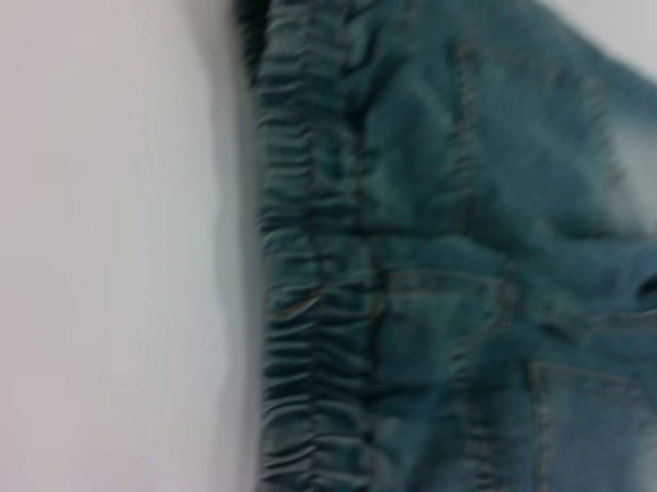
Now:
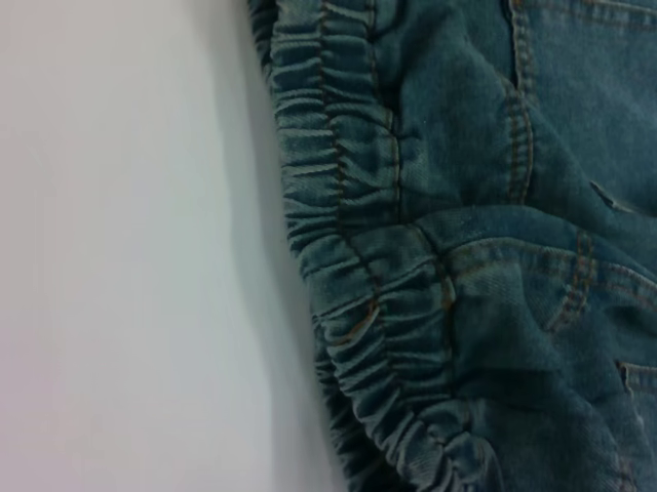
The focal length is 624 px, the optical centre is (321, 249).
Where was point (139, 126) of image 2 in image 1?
[145, 124]
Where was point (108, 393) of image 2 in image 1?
[105, 343]
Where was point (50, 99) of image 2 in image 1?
[74, 94]
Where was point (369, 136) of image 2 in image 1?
[336, 150]
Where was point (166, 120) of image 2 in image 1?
[168, 121]
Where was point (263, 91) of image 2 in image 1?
[250, 106]
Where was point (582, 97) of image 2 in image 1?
[514, 139]
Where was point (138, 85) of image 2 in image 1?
[147, 90]
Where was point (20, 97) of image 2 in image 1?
[49, 89]
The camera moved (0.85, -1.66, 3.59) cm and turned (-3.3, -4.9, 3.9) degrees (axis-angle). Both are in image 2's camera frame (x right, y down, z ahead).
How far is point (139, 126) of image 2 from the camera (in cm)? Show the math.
Same point in image 1: (145, 124)
Lens distortion: small
With the camera's turn undone = (145, 124) rotated by (3.3, 4.9, -3.9) degrees = (190, 100)
Shift in x = 190 - 139 = 51 px
Pixels from centre = 190 - 321 = -131 px
Depth = (focal length * move right - pixels from centre * move ahead) / shift = (624 * 0.85 - (-131) * 3.59) / 51 = (530.4 - (-470.29)) / 51 = 1000.69 / 51 = 19.6 cm
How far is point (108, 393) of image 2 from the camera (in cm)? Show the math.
Same point in image 1: (105, 343)
Lens distortion: small
With the camera's turn undone = (105, 343) rotated by (3.3, 4.9, -3.9) degrees = (170, 317)
Shift in y = 317 - 393 = -76 px
Pixels from centre = 317 - 249 = 68 px
Depth = (focal length * move down - pixels from centre * move ahead) / shift = (624 * (-1.66) - 68 * 3.59) / (-76) = (-1035.84 - 244.12) / (-76) = -1279.96 / (-76) = 16.8 cm
